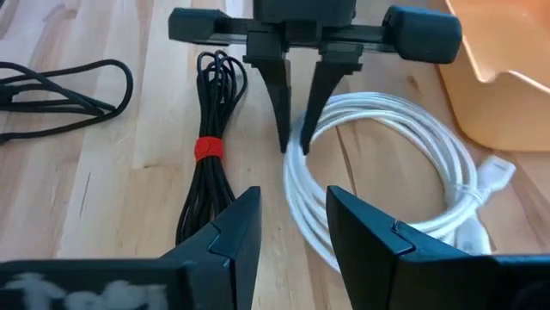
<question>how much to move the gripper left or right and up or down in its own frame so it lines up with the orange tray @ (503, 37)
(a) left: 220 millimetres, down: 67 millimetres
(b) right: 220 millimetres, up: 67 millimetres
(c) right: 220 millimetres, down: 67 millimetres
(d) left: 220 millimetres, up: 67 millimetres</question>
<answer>(b) right: 220 millimetres, up: 67 millimetres</answer>
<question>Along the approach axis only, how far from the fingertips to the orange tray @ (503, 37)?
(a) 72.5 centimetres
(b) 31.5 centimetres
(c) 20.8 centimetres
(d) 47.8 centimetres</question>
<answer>(c) 20.8 centimetres</answer>
